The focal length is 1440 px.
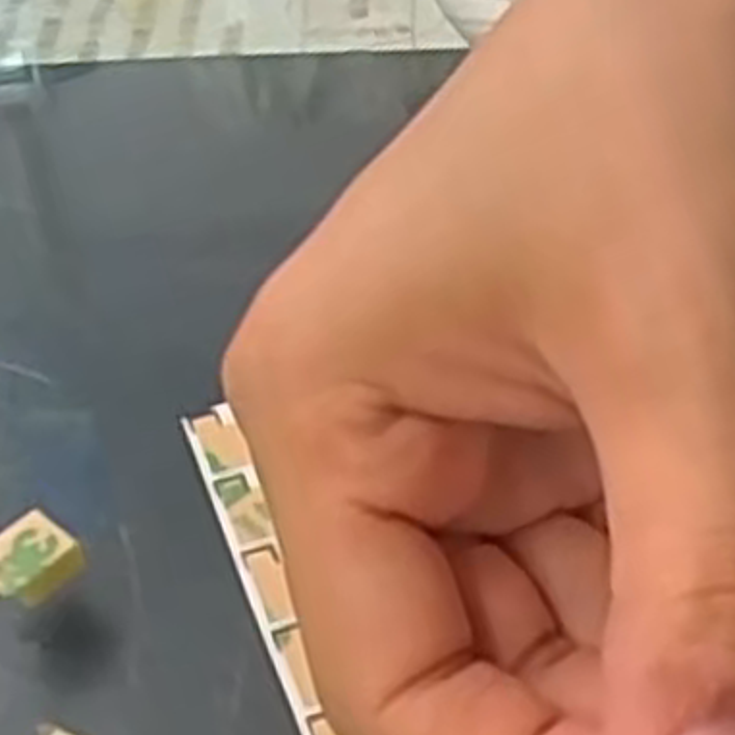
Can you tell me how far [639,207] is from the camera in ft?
0.518

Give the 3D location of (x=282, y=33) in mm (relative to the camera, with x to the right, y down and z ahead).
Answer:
(-19, -75, 318)

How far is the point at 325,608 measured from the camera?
6.33 inches

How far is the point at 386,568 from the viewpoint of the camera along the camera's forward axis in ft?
0.531

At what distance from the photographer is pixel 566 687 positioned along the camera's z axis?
0.171m

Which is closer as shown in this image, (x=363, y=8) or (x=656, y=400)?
(x=656, y=400)

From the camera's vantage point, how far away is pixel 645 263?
0.512ft

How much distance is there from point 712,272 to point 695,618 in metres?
0.036

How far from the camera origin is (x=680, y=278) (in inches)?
6.10

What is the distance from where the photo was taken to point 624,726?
148 millimetres

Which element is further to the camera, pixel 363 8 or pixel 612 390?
pixel 363 8

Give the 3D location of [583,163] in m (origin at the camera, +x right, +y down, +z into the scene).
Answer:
(0.024, -0.023, 0.161)

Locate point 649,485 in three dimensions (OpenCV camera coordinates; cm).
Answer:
(2.9, 1.2, 15.1)

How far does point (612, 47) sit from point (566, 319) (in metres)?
0.034

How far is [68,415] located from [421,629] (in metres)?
0.992

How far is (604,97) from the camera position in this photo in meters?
0.164

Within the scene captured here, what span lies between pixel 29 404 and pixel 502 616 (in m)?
0.987

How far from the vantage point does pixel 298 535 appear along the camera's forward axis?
0.161 meters

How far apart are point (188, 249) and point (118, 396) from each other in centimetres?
13.1

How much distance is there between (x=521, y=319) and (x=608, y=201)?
1.6 centimetres
